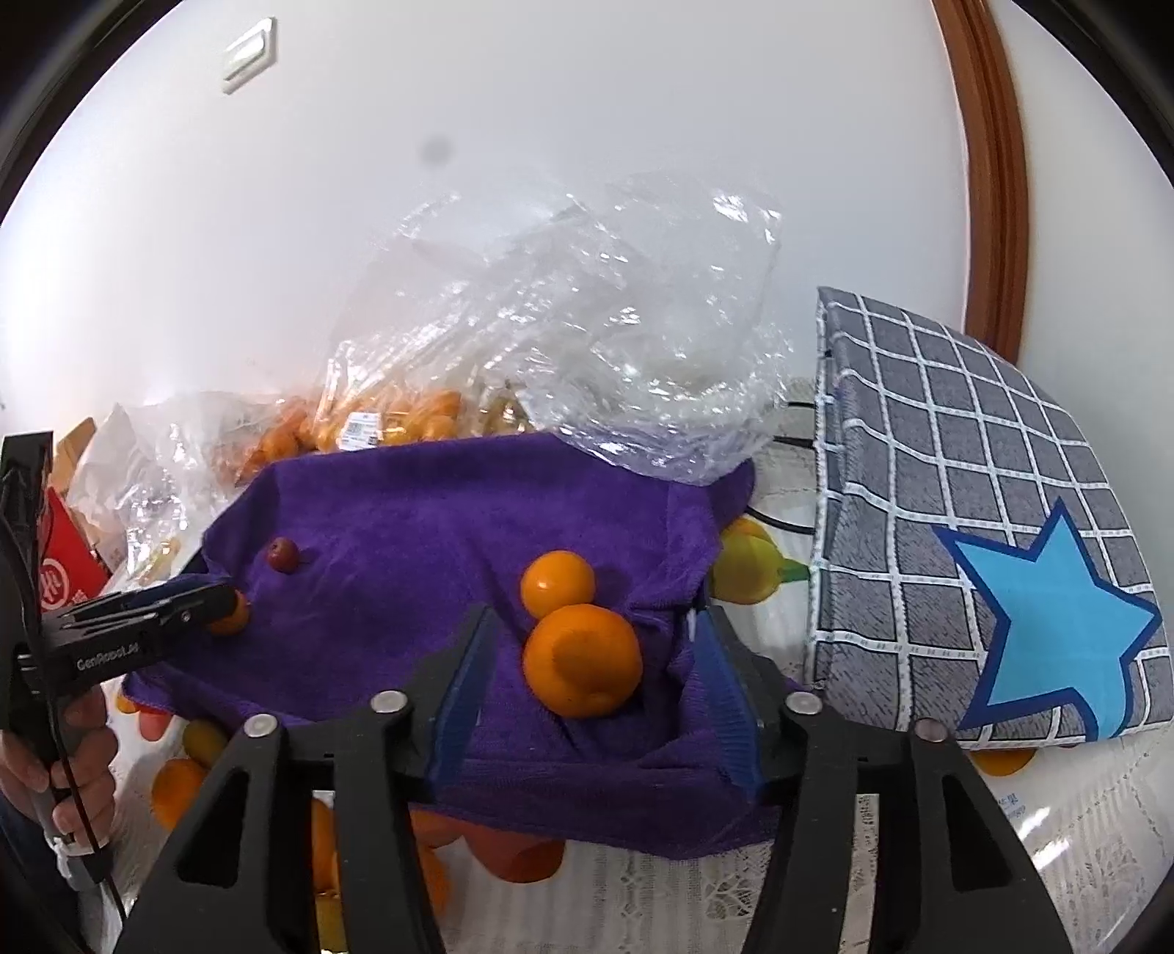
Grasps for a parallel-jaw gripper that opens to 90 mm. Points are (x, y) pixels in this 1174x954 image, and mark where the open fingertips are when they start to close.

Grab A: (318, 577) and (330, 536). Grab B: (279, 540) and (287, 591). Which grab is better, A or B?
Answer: B

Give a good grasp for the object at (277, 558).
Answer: [[262, 569], [314, 553]]

